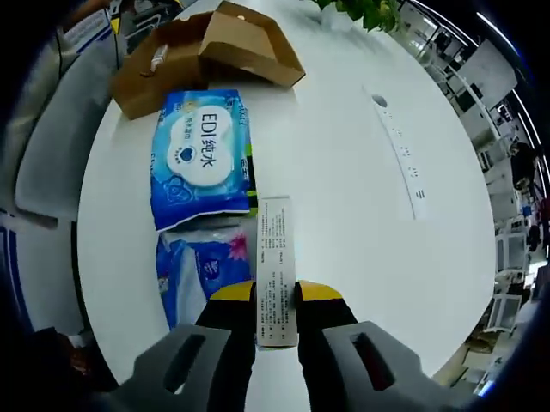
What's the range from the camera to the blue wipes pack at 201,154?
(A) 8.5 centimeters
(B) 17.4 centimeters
(B) 17.4 centimeters
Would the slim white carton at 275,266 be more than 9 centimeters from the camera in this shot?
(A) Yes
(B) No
(A) Yes
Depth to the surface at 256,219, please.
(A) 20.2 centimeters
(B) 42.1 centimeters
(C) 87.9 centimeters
(A) 20.2 centimeters
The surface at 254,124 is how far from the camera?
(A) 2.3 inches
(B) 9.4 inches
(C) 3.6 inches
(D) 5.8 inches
(B) 9.4 inches
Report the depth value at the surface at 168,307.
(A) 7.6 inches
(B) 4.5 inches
(B) 4.5 inches
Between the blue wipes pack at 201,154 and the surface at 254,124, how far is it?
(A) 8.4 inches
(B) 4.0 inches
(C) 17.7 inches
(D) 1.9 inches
(B) 4.0 inches
